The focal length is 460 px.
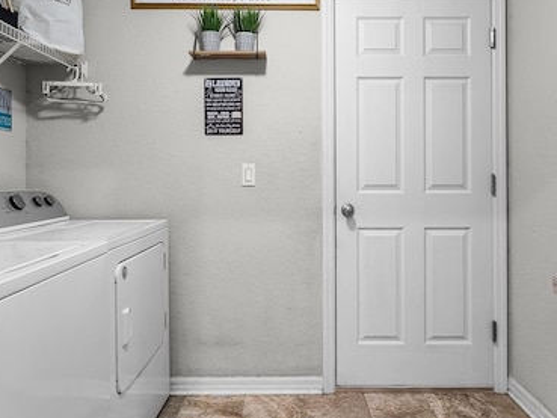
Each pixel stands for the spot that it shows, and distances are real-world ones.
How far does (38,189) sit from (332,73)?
5.46 feet

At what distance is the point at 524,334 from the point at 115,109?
237 centimetres

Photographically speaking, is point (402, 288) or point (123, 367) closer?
point (123, 367)

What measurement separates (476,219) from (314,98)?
3.51 ft

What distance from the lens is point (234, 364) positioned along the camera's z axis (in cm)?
254

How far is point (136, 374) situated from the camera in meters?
1.93

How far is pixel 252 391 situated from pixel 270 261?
68 centimetres

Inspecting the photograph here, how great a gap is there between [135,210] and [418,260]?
152cm

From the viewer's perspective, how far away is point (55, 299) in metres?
1.28

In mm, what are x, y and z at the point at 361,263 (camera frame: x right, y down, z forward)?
(444, 282, 2490)

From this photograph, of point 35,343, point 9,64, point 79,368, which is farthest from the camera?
point 9,64

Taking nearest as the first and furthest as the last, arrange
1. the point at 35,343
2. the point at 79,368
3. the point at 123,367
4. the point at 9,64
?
the point at 35,343, the point at 79,368, the point at 123,367, the point at 9,64

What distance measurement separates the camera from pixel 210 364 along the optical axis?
2.54 meters

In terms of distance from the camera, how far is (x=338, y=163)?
244 centimetres

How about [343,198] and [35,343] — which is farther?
[343,198]

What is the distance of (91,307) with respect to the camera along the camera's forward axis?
1498 millimetres

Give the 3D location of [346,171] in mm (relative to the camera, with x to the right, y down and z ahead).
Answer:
(363, -206, 2447)

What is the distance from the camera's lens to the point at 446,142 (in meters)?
2.42

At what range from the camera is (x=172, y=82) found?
7.94 feet

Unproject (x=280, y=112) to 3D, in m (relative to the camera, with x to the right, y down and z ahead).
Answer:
(0.01, -0.52, 2.43)

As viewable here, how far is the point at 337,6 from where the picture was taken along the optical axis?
7.78 ft

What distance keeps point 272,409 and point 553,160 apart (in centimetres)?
175
